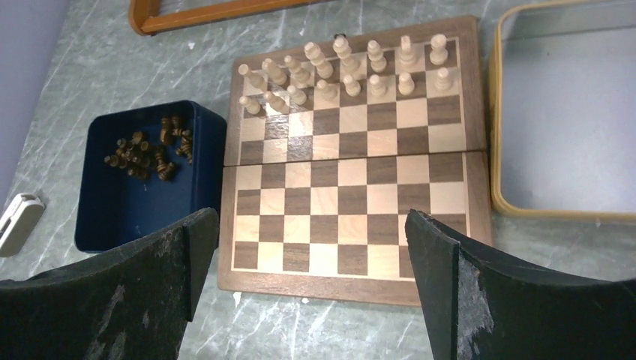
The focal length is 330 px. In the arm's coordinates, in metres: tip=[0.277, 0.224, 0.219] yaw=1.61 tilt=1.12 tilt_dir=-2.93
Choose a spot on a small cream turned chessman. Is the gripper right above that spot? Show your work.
Small cream turned chessman: pixel (314, 54)
Spot straight below the gripper: (382, 235)
Error right in the image ≈ -0.053 m
Error up in the image ≈ 0.181 m
Image right, in the arm's axes = (cos(yaw), sin(yaw)) = (cos(1.61), sin(1.61)) = (-0.039, 0.999)
Image up, in the arm's axes = (-sin(yaw), cos(yaw)) = (-0.999, -0.039)
Move = error right · image right + error up · image up = -0.053 · (-0.039, 0.999) + 0.181 · (-0.999, -0.039) = (-0.179, -0.060) m
Target = tip + move = (0.277, 0.224) + (-0.179, -0.060) = (0.098, 0.164) m
Distance to move = √((-0.179)² + (-0.060)²) = 0.189 m
Lined up (within 0.02 m)? 0.189 ≥ 0.02, so no
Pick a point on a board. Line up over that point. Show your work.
Board: pixel (356, 159)
Spot straight below the gripper: (382, 235)
Error right in the image ≈ -0.024 m
Error up in the image ≈ 0.080 m
Image right, in the arm's axes = (cos(yaw), sin(yaw)) = (cos(1.61), sin(1.61)) = (-0.039, 0.999)
Image up, in the arm's axes = (-sin(yaw), cos(yaw)) = (-0.999, -0.039)
Move = error right · image right + error up · image up = -0.024 · (-0.039, 0.999) + 0.080 · (-0.999, -0.039) = (-0.079, -0.027) m
Target = tip + move = (0.277, 0.224) + (-0.079, -0.027) = (0.198, 0.197) m
Distance to move = √((-0.079)² + (-0.027)²) = 0.083 m
Lined up already (within 0.02 m)? 0.083 ≥ 0.02, so no
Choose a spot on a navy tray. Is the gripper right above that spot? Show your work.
Navy tray: pixel (129, 206)
Spot straight below the gripper: (382, 235)
Error right in the image ≈ -0.367 m
Error up in the image ≈ 0.048 m
Image right, in the arm's axes = (cos(yaw), sin(yaw)) = (cos(1.61), sin(1.61)) = (-0.039, 0.999)
Image up, in the arm's axes = (-sin(yaw), cos(yaw)) = (-0.999, -0.039)
Move = error right · image right + error up · image up = -0.367 · (-0.039, 0.999) + 0.048 · (-0.999, -0.039) = (-0.034, -0.369) m
Target = tip + move = (0.277, 0.224) + (-0.034, -0.369) = (0.243, -0.145) m
Distance to move = √((-0.034)² + (-0.369)²) = 0.371 m
Lined up (within 0.02 m)? 0.371 ≥ 0.02, so no
